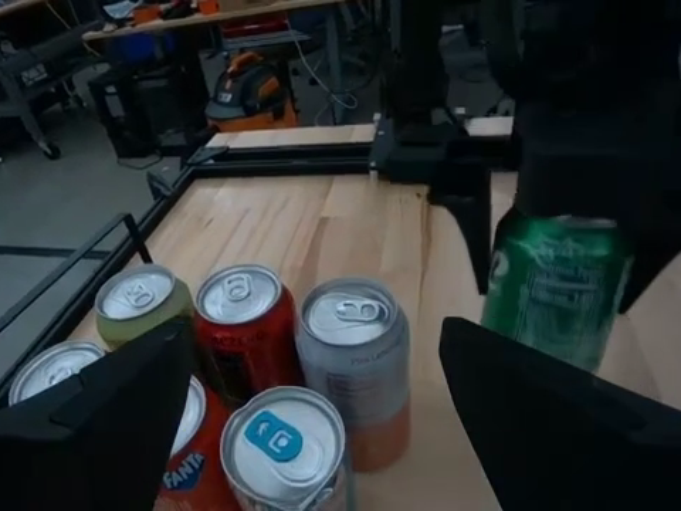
Is it true or false that the orange-red can @ x=196, y=490 lies on the side of the green can @ x=565, y=249 opposite the left? -> false
Measured horizontally, which is nearer the left border of the photo: the green can @ x=565, y=249 or the orange-red can @ x=196, y=490? -> the orange-red can
If you convert top-origin pixel y to y-up coordinates using y' = height - y, which has the larger y', the orange-red can @ x=196, y=490 or the red Zero can @ x=246, y=304? -> the red Zero can
